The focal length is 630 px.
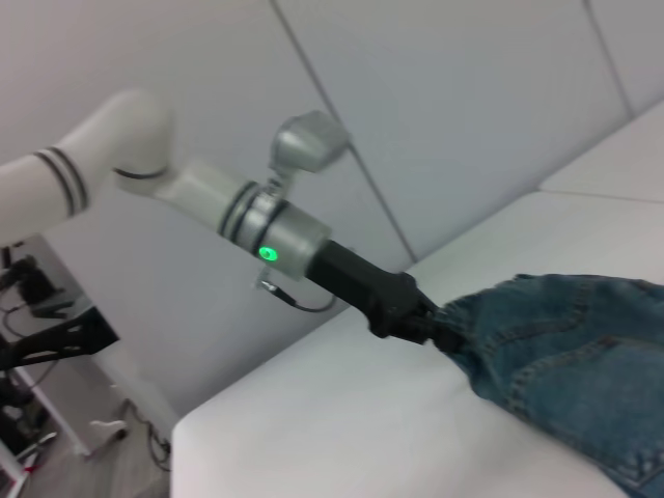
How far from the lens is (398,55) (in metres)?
0.858

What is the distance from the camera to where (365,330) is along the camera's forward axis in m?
0.838

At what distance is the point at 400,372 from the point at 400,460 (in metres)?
0.146

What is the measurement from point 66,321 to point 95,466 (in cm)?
132.1

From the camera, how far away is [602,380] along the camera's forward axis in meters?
0.484

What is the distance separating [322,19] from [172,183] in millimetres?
393

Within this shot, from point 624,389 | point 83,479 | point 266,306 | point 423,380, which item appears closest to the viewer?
point 624,389

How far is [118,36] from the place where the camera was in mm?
761

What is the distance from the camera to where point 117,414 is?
299.9 cm

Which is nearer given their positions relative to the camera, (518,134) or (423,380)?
(423,380)

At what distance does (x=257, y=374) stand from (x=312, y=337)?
3.68 inches

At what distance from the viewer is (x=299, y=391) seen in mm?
781

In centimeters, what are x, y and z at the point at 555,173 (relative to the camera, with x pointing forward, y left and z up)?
(97.3, -33.3, 11.8)

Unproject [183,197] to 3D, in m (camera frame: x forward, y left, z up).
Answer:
(0.533, 0.132, 0.045)

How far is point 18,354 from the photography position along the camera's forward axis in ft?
4.971

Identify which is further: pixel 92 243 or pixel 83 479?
pixel 83 479

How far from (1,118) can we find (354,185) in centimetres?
44.8

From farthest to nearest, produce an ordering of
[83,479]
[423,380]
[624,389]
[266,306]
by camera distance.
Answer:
[83,479] → [266,306] → [423,380] → [624,389]

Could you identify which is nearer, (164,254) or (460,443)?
(460,443)

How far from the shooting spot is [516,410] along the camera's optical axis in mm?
509

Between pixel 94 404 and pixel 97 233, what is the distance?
235.5 cm

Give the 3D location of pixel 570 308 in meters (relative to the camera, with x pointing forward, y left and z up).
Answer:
(0.561, -0.205, -0.052)

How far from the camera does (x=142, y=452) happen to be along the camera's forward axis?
248.8 centimetres
